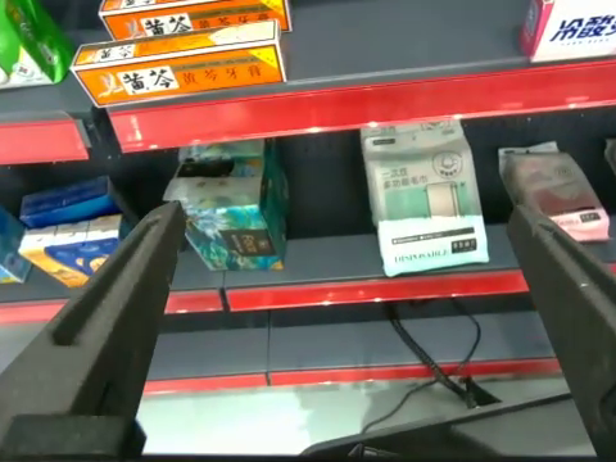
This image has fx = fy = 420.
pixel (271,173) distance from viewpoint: 0.659 metres
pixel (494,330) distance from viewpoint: 1.006 metres
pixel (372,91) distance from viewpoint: 0.377 metres
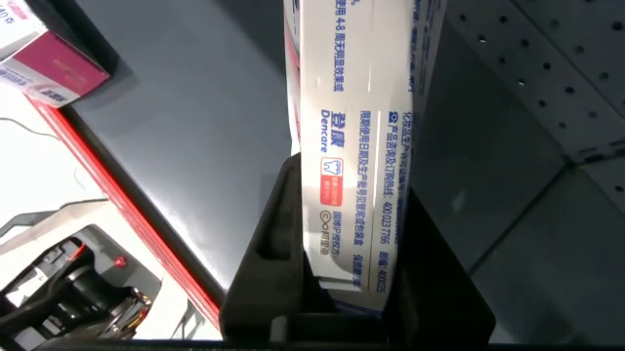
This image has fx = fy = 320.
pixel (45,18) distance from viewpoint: 0.203 metres
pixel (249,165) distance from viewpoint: 0.252 metres
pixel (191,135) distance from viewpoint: 0.250 metres
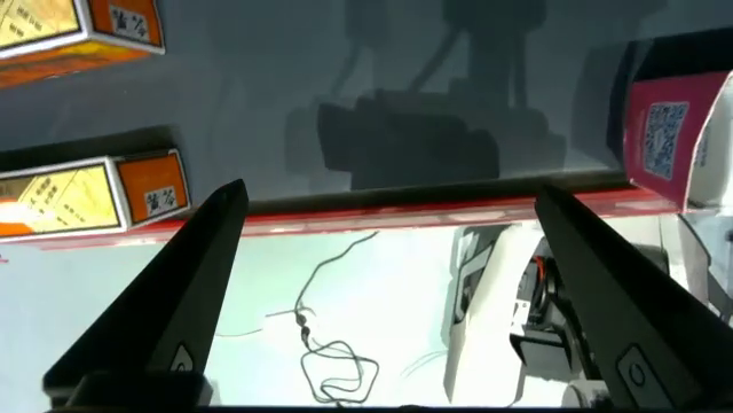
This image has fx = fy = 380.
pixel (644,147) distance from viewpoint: 0.156 metres
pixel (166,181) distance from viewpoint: 0.204 metres
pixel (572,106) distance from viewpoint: 0.168 metres
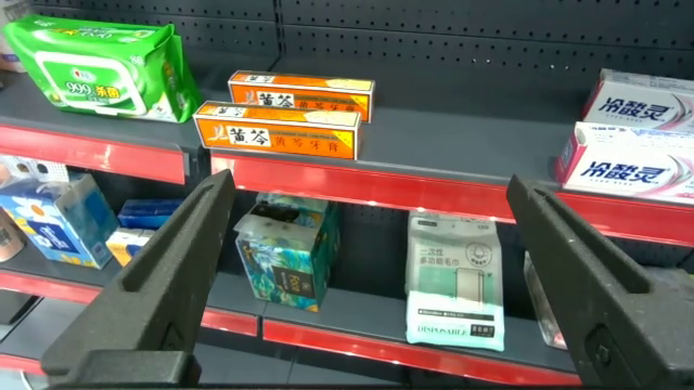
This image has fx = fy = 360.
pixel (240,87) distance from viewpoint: 0.451 metres
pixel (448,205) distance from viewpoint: 0.387 metres
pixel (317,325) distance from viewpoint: 0.658 metres
